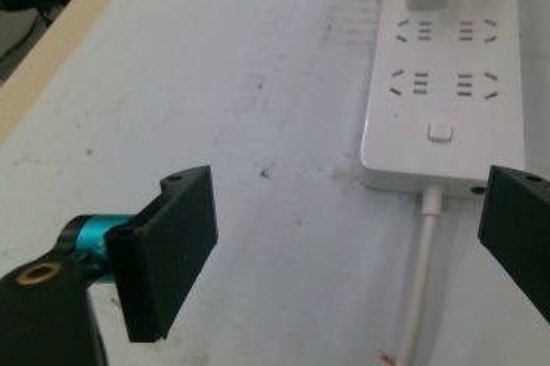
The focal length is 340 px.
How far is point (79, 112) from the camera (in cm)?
29.0
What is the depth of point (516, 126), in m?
0.182
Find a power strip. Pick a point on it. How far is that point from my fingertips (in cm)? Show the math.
Where the fingertips would meet: pixel (346, 202), depth ≈ 11.4 cm
Power strip: pixel (443, 120), depth ≈ 19.1 cm
Forward = object depth − fingertip depth = 19.1 − 11.4 = 7.7 cm
Right of the fingertips ≈ 6.2 cm
Down from the fingertips ≈ -4.2 cm
Straight-line distance = √(forward² + right² + down²) = √(7.7² + 6.2² + (-4.2)²) = 10.7 cm
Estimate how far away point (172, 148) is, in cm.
25.6
